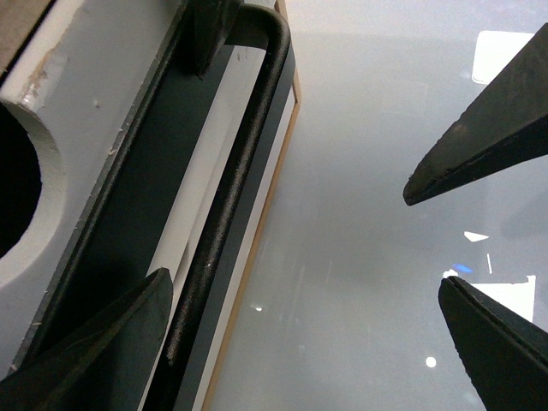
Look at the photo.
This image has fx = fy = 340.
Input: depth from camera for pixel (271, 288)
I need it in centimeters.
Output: Approximately 24.7cm.
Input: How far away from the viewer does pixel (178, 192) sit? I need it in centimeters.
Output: The camera is 11.6cm from pixel (178, 192).
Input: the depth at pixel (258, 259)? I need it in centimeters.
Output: Close to 25.9cm.
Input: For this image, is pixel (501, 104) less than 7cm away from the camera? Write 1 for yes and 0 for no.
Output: 0
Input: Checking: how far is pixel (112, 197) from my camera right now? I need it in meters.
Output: Roughly 0.087m from the viewpoint.
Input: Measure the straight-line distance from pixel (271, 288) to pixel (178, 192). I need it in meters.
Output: My estimate is 0.149m.
